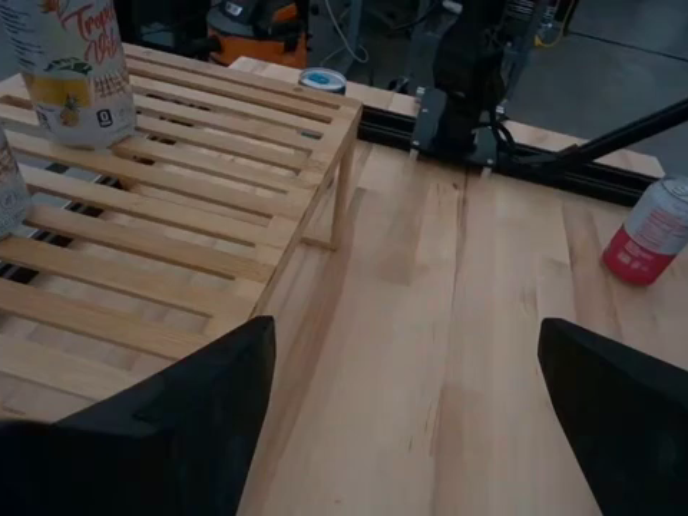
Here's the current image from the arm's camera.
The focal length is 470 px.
**Estimate depth: the point at (637,39).
A) 187 cm
B) 625 cm
C) 418 cm
D) 280 cm**
C) 418 cm

**Which of the point at (561,205) and the point at (559,442) is at the front, depth-wise?
A) the point at (561,205)
B) the point at (559,442)**
B) the point at (559,442)

**please estimate depth for the point at (601,341)
A) 9 cm
B) 15 cm
C) 3 cm
D) 5 cm**
A) 9 cm

**What is the depth value of the point at (220,424)?
A) 8 cm
B) 18 cm
C) 11 cm**
A) 8 cm

**Given 56 cm, is the point at (16,386) nearer the camera than that?
A) No
B) Yes**
B) Yes

**I need the actual distance from the point at (414,113) to the point at (601,341), not the on-screen one.
A) 73 cm
B) 149 cm**
A) 73 cm

**The point at (414,113) — depth?
A) 40 cm
B) 77 cm
C) 21 cm
D) 148 cm**
B) 77 cm

